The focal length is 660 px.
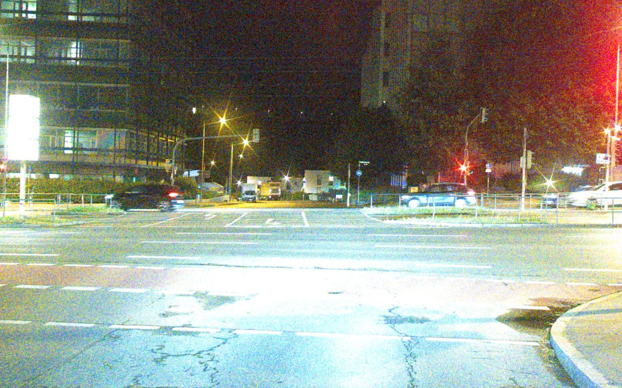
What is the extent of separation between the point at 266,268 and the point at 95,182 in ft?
152

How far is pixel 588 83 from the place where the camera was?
161 feet

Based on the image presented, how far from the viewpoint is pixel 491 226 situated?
22.8 metres

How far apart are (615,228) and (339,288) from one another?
50.1 feet

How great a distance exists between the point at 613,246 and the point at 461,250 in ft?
15.0

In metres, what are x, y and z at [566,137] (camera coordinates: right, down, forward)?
(19.94, -4.17, 50.25)

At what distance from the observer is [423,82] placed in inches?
2077

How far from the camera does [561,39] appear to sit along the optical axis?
1992 inches

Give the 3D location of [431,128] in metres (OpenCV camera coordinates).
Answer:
(9.52, -4.95, 51.46)

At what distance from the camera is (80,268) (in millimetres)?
11835

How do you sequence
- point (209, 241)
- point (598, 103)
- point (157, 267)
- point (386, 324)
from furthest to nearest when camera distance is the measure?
1. point (598, 103)
2. point (209, 241)
3. point (157, 267)
4. point (386, 324)

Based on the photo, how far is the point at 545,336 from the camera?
23.1ft

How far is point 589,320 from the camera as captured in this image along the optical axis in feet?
25.5

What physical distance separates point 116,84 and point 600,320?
56.6 m

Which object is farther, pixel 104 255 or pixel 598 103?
pixel 598 103

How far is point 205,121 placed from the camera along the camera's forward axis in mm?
68377

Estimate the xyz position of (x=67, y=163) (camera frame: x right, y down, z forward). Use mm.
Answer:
(-21577, -2584, 59247)

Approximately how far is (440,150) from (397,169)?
31.0ft

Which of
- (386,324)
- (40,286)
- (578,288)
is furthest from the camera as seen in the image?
(578,288)

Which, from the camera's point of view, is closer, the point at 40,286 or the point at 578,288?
the point at 40,286

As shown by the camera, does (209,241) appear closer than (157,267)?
No

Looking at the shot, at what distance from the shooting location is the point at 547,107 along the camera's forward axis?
51195 millimetres

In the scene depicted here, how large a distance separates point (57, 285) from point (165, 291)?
5.50 feet
